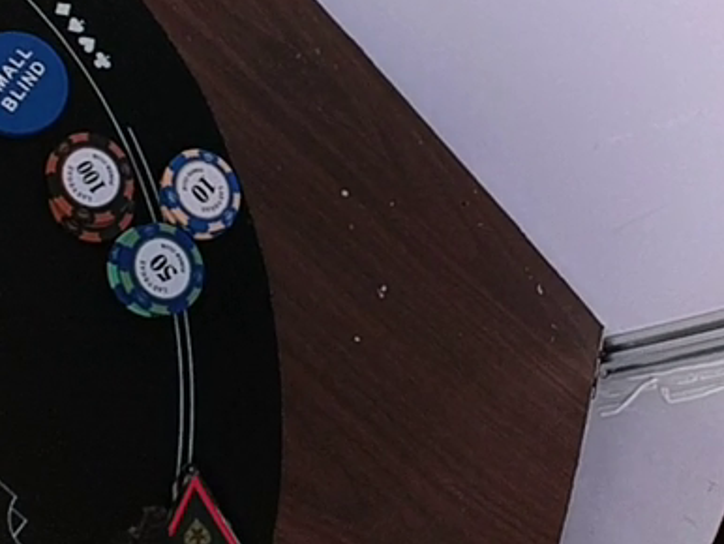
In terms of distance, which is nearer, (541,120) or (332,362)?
(332,362)

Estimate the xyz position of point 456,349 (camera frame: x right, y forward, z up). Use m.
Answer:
(0.058, 0.391, -0.048)

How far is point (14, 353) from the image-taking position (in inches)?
8.69

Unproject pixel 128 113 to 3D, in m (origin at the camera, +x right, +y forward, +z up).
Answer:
(-0.109, 0.276, 0.071)

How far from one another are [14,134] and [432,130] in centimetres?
27.7

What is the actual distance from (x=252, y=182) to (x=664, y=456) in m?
0.389

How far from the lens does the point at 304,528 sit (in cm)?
28.8

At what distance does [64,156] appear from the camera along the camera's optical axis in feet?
0.805

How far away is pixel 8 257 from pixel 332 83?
0.220m

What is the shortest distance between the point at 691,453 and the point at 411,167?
318 millimetres

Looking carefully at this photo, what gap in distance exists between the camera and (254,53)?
13.26 inches

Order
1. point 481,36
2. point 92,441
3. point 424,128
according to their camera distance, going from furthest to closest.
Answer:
point 424,128 → point 481,36 → point 92,441

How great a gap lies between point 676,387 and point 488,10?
0.359m

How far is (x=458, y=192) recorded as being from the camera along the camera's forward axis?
42.9 cm

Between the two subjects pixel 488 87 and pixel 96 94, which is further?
pixel 488 87

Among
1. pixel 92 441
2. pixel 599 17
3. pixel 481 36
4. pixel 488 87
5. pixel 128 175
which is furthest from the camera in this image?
pixel 488 87

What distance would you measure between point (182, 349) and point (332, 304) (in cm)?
9.1

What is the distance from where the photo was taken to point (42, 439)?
22.0 cm

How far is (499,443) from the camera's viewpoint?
1.293 ft

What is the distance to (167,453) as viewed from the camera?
9.99 inches

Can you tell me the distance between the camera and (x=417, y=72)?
40.7 centimetres

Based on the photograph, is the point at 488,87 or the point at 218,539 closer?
the point at 218,539

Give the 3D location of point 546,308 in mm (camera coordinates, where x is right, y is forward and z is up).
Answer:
(139, 467, -29)
